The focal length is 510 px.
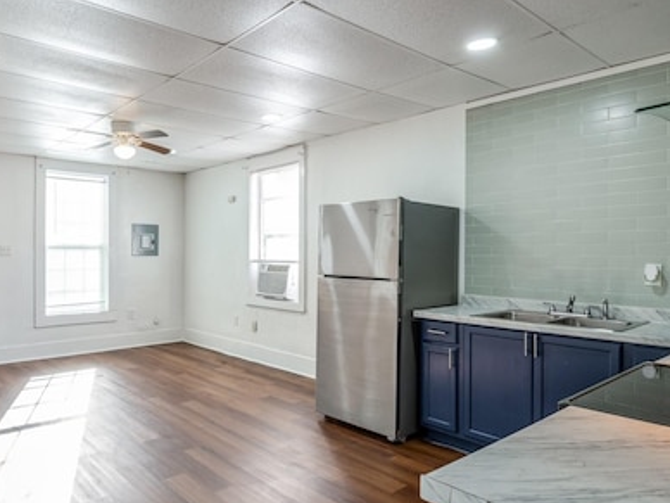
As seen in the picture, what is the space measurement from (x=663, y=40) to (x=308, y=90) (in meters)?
2.08

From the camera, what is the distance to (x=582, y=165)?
3.59 meters

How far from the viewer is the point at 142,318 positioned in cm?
686

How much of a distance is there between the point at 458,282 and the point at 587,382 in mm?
1404

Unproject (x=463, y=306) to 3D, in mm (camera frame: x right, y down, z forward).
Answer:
(970, 431, 4055)

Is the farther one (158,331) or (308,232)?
(158,331)

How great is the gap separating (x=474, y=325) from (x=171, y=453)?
215 cm

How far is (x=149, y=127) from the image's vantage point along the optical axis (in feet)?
15.2

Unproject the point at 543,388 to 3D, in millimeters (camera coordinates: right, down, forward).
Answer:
(1194, 799, 3098)

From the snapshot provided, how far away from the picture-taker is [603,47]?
3.10 m

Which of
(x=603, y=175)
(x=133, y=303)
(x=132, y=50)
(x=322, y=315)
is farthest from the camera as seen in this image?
(x=133, y=303)

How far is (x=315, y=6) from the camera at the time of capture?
2450 mm

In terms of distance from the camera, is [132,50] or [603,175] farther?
[603,175]

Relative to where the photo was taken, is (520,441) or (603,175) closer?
(520,441)

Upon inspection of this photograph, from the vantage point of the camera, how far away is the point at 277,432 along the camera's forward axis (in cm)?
372

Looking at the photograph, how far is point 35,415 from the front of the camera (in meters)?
3.87

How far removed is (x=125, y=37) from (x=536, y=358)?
294 centimetres

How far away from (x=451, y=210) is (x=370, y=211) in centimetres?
70

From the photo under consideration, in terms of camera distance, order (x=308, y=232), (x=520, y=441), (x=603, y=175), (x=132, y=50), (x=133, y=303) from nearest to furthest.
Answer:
(x=520, y=441), (x=132, y=50), (x=603, y=175), (x=308, y=232), (x=133, y=303)

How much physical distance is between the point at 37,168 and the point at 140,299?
2135 millimetres

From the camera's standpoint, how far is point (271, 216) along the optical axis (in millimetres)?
5970

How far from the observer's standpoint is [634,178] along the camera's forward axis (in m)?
3.37

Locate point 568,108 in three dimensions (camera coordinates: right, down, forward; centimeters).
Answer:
(154, -95, 364)
